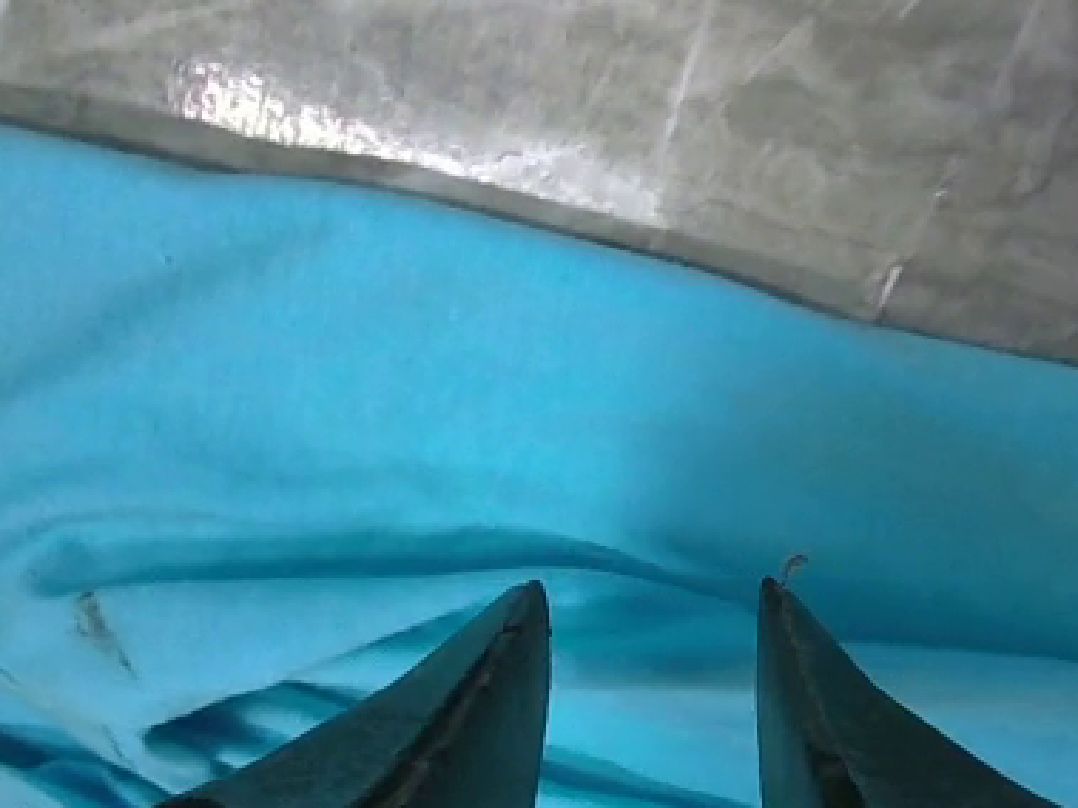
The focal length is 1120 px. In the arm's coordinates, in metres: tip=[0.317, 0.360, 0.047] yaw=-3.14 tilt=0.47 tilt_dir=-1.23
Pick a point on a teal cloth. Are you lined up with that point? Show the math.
Teal cloth: pixel (149, 453)
Spot straight below the gripper: (684, 527)
Gap right in the picture ≈ -0.089 m
Gap up in the picture ≈ 0.007 m
Picture right, in the arm's axes = (cos(yaw), sin(yaw)) = (cos(-3.14), sin(-3.14)) = (-1.000, -0.002)
Picture up, in the arm's axes = (-sin(yaw), cos(yaw)) = (0.002, -1.000)
Move = gap right × picture right + gap up × picture up = -0.089 × (-1.000, -0.002) + 0.007 × (0.002, -1.000) = (0.089, -0.007) m
Target = tip + move = (0.317, 0.360) + (0.089, -0.007) = (0.406, 0.353) m
Length of the move = √(0.089² + (-0.007)²) = 0.089 m
Lined up (within 0.02 m)? 0.089 ≥ 0.02, so no
